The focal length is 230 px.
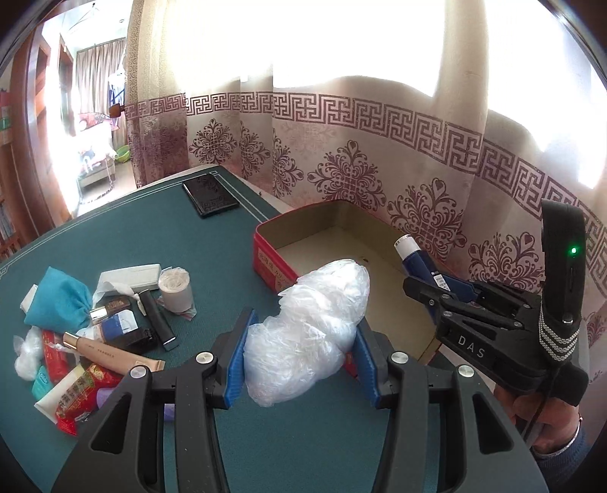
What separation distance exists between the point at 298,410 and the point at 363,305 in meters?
0.15

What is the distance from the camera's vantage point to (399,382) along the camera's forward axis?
0.07 meters

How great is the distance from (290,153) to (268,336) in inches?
13.61

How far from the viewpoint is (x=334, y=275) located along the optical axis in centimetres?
10.2

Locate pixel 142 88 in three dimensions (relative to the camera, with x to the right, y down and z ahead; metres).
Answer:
(-0.420, -0.439, 0.393)

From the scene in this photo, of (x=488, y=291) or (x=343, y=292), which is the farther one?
(x=488, y=291)

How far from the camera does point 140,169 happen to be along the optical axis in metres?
0.55

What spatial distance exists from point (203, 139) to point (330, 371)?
0.61m

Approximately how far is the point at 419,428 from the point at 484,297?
0.554ft

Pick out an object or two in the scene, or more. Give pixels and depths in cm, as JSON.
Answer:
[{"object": "red box", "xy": [273, 258], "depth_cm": 24.7}, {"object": "crumpled plastic bag", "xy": [311, 325], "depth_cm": 8.9}]

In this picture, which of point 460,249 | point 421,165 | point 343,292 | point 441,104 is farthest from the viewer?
point 460,249

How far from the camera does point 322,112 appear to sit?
303mm

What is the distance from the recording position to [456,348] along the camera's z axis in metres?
0.10

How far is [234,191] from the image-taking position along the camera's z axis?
456 mm

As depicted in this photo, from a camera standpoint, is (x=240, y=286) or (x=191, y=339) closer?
(x=191, y=339)

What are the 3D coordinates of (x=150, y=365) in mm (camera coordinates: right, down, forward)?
(-143, 107, 170)

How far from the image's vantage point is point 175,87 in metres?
0.44

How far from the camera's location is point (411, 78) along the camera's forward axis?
0.20 meters
